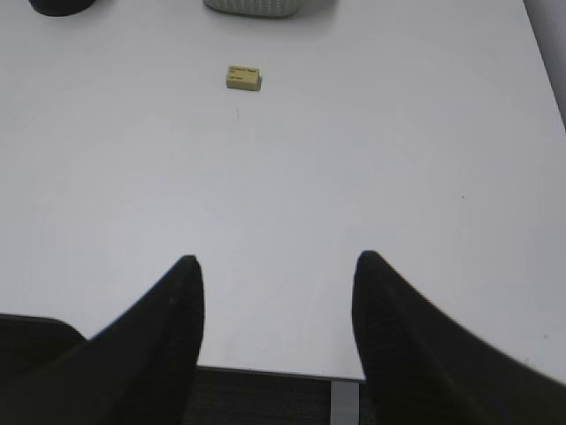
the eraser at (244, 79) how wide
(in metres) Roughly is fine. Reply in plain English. 0.02 m or so.
